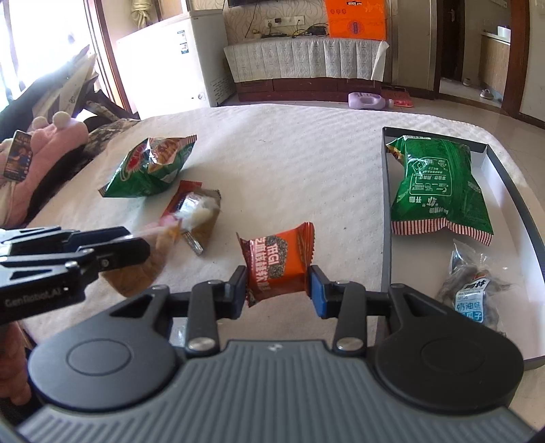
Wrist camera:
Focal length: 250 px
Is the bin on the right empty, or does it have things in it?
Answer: It has things in it.
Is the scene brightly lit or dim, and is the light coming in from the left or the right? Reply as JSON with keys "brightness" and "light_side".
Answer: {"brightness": "bright", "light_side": "left"}
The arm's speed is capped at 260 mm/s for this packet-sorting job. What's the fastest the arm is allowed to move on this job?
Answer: 260 mm/s
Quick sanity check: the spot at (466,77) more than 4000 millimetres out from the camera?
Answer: no
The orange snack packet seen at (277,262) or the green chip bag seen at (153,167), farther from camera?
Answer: the green chip bag
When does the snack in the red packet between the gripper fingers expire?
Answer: Can't tell from the photo.
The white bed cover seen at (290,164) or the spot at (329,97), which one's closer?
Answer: the white bed cover seen at (290,164)
